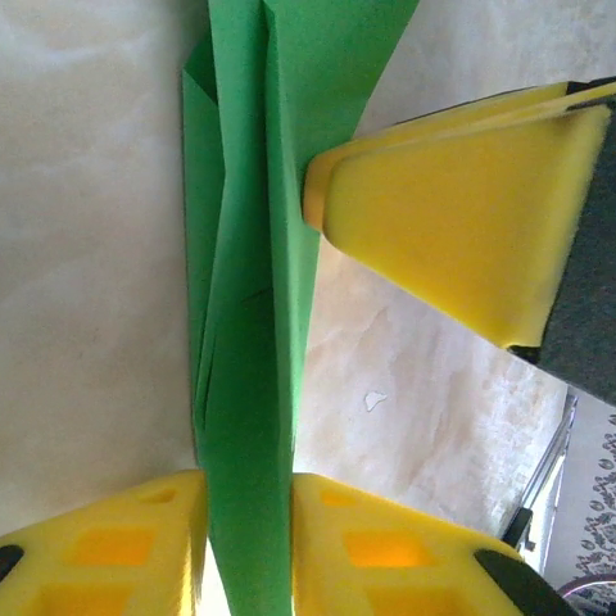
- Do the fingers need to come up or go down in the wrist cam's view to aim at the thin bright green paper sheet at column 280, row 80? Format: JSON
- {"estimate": "up"}
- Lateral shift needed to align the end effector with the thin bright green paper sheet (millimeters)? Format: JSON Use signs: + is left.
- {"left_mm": -5}
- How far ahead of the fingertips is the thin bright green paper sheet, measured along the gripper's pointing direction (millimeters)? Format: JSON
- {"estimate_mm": 27}
